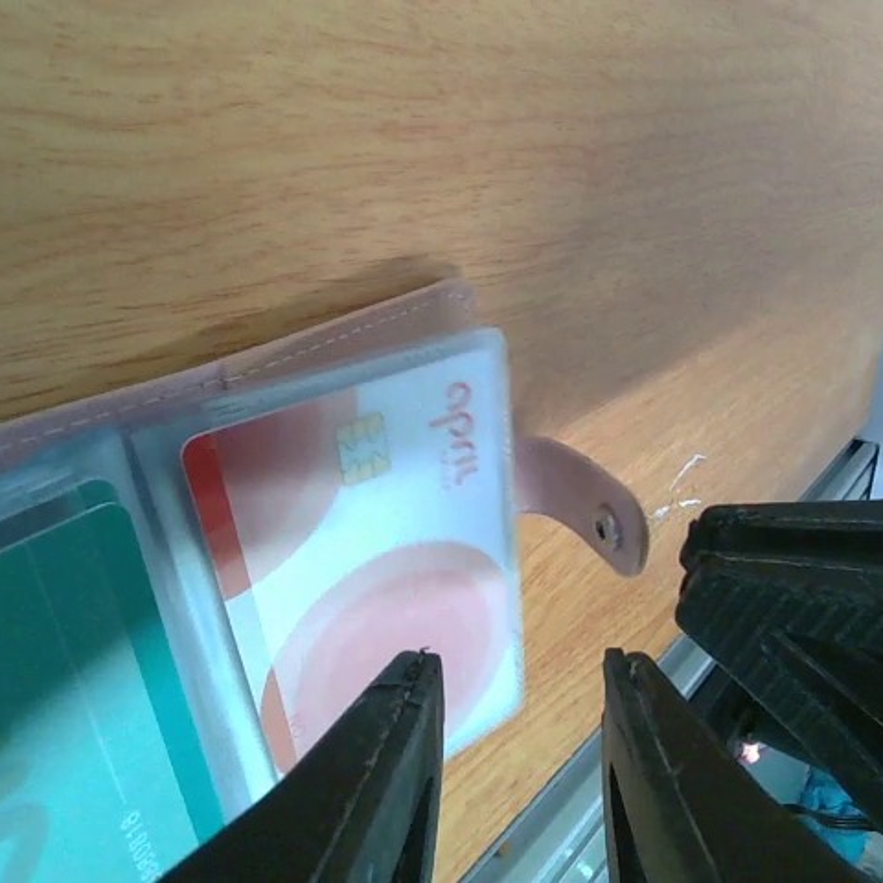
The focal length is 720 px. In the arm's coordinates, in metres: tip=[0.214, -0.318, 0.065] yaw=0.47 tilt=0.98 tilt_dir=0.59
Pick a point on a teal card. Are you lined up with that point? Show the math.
Teal card: pixel (72, 773)
Going straight down, the gripper lands at: (311, 590)
Offset right in the image ≈ -0.039 m
Offset up in the image ≈ -0.007 m
Image right, in the arm's axes = (cos(yaw), sin(yaw)) = (cos(0.47), sin(0.47)) = (0.892, 0.453)
Image up, in the arm's axes = (-sin(yaw), cos(yaw)) = (-0.453, 0.892)
Move = offset right * image right + offset up * image up = -0.039 * (0.892, 0.453) + (-0.007) * (-0.453, 0.892) = (-0.032, -0.024) m
New position = tip + move = (0.214, -0.318) + (-0.032, -0.024) = (0.182, -0.342) m
Length of the move = sqrt((-0.032)^2 + (-0.024)^2) = 0.040 m
Lined up (within 0.02 m)? 0.040 >= 0.02, so no
